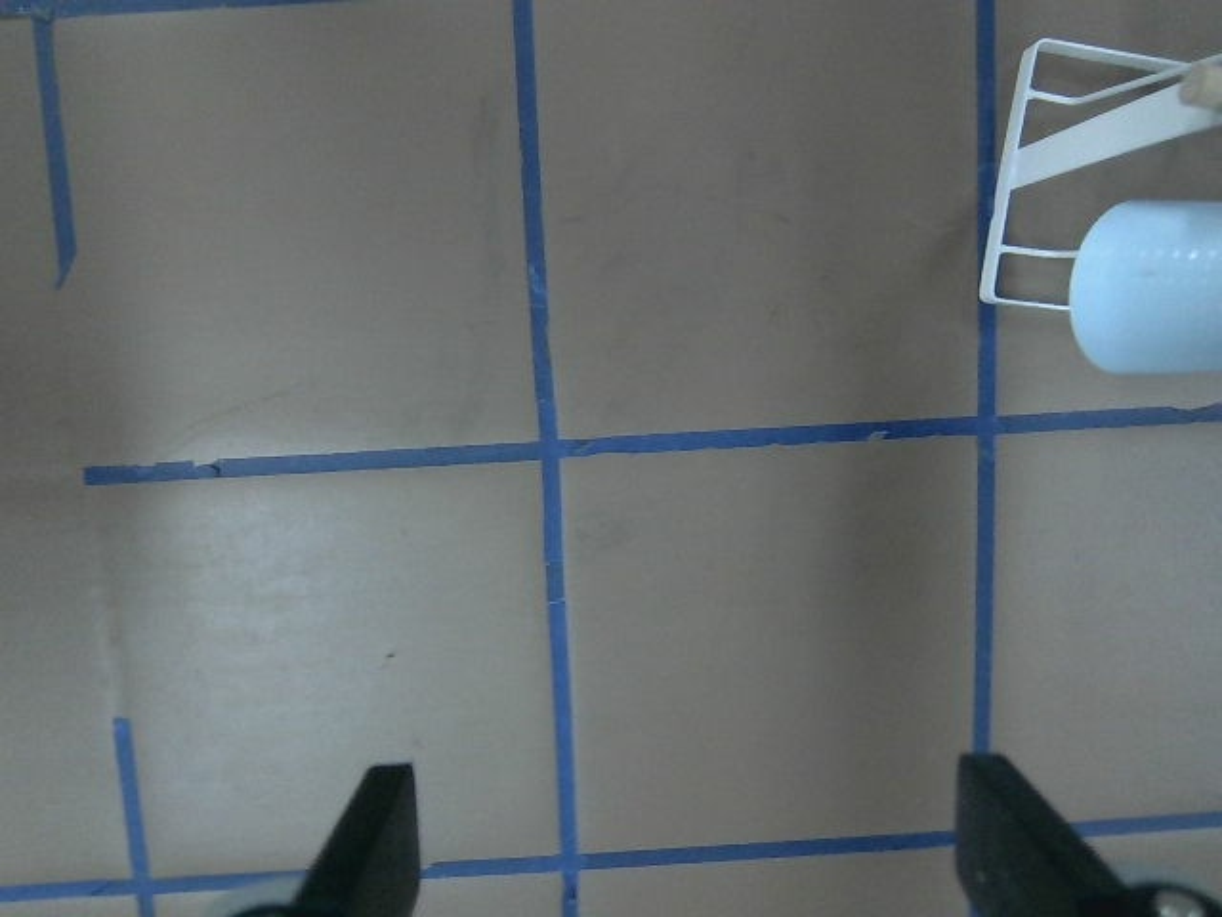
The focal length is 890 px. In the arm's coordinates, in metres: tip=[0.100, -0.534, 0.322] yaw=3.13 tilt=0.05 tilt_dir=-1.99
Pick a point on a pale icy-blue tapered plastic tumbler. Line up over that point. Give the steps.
Pale icy-blue tapered plastic tumbler: at (1154, 287)
Spot straight below the gripper: (628, 524)
Offset right in the picture: about 0.211 m
Offset up in the picture: about 0.108 m
Picture right, in the arm's axes = (cos(yaw), sin(yaw)) = (cos(3.13), sin(3.13)) = (-1.000, 0.012)
Picture up, in the arm's axes = (-sin(yaw), cos(yaw)) = (-0.012, -1.000)
Move = offset right * picture right + offset up * picture up = 0.211 * (-1.000, 0.012) + 0.108 * (-0.012, -1.000) = (-0.212, -0.105) m
New position = tip + move = (0.100, -0.534) + (-0.212, -0.105) = (-0.112, -0.639) m
Distance to move = sqrt((-0.212)^2 + (-0.105)^2) = 0.237 m
Lined up before the move (within 0.02 m)? 0.237 >= 0.02, so no
